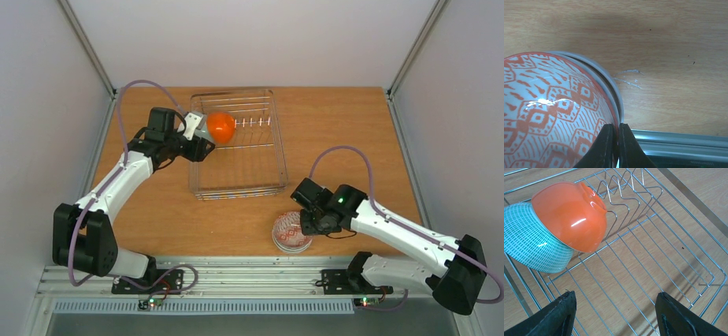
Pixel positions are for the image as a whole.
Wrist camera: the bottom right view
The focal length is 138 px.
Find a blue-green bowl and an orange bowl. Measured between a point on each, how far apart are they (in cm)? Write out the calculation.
Blue-green bowl: at (528, 245), depth ≈ 14.9 cm
Orange bowl: at (570, 217), depth ≈ 16.7 cm
Offset across the image ≈ 5.3 cm
Depth offset = 16.7 - 14.9 = 1.8 cm
Distance = √(offset across the image² + depth offset²) = √(5.3² + 1.8²) = 5.6 cm
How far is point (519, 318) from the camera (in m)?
0.222
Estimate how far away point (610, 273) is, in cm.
27.9
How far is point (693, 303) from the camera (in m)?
0.289
